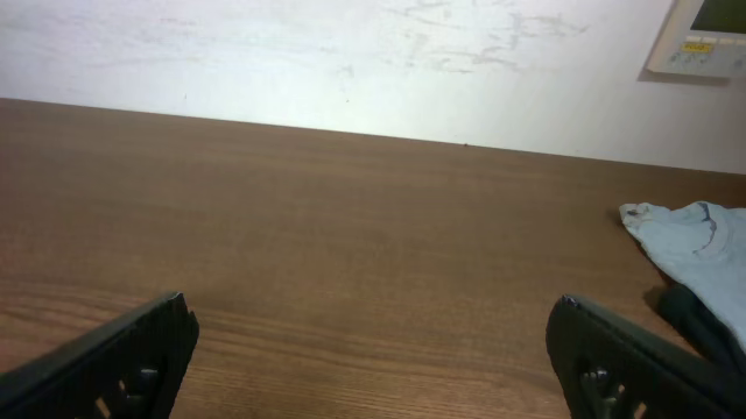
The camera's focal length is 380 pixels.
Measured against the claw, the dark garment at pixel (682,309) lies right.
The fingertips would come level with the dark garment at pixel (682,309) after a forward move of 0.19 m.
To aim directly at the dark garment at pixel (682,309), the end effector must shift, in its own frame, down.
